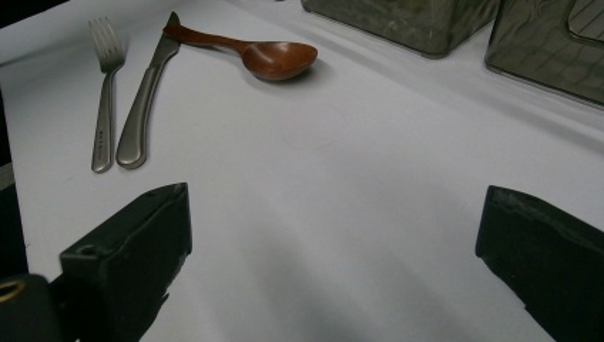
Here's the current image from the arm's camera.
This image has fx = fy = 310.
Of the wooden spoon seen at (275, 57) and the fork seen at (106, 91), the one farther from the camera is the fork.
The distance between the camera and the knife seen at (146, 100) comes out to 9 in.
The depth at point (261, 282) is 5 in.
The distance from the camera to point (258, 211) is 6 in.
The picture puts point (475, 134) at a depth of 6 in.
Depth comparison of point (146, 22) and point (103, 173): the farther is point (146, 22).
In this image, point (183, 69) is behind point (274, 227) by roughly 4 in.
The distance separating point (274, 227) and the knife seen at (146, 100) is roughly 6 in.
